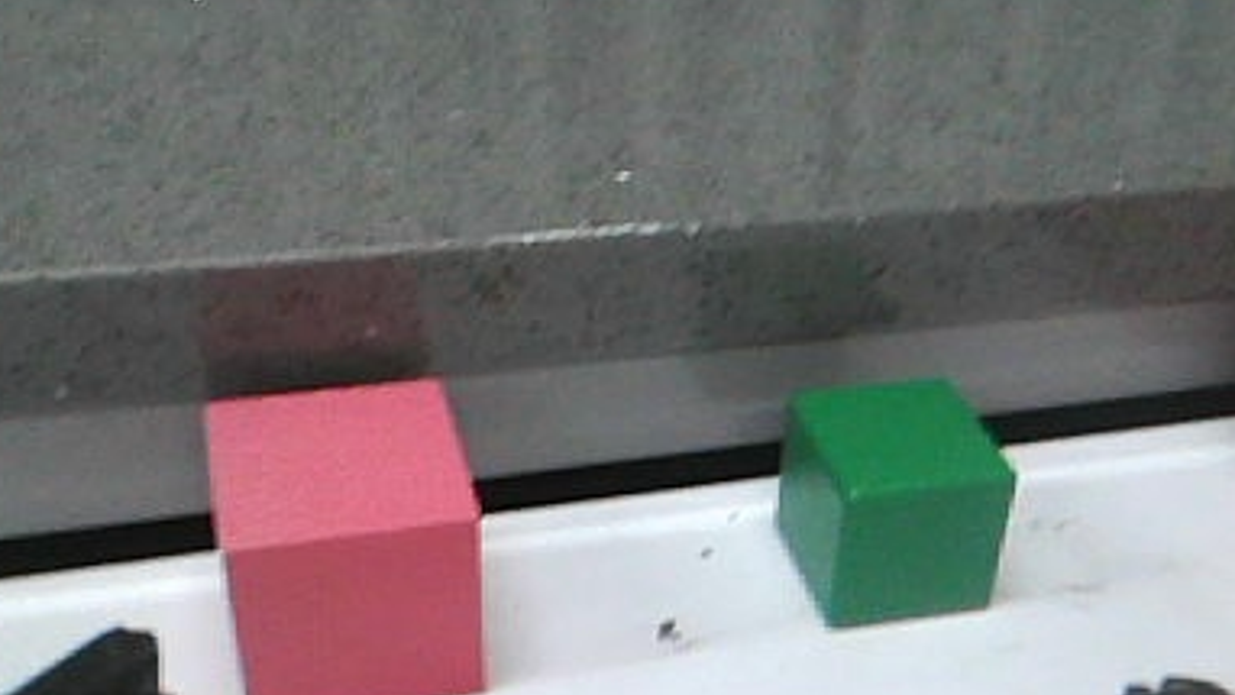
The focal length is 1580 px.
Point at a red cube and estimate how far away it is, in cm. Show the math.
Location: (341, 489)
Opposite edges: (228, 566), (477, 525)
Apparent size = √((477 − 228)² + (566 − 525)²) = 252 px
Real size ≈ 5.7 cm
Depth = focal length × real size ÷ apparent size = 1580 × 5.7 ÷ 252 = 35.7 cm
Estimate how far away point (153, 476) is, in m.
0.433
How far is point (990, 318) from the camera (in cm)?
47.4
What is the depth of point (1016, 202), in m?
0.449
